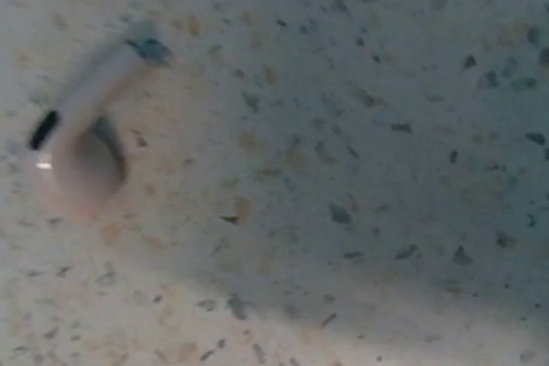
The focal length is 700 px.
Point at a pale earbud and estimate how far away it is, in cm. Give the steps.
Pixel: (75, 166)
Edges: (58, 210), (117, 44)
Size in pixels = √((117 − 58)² + (210 − 44)²) = 176 px
Physical size ≈ 3.0 cm
Distance = focal length × physical size / size in pixels = 700 × 3.0 / 176 = 11.9 cm
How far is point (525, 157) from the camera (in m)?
0.105
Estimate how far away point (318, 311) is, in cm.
12.2
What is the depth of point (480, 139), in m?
0.106
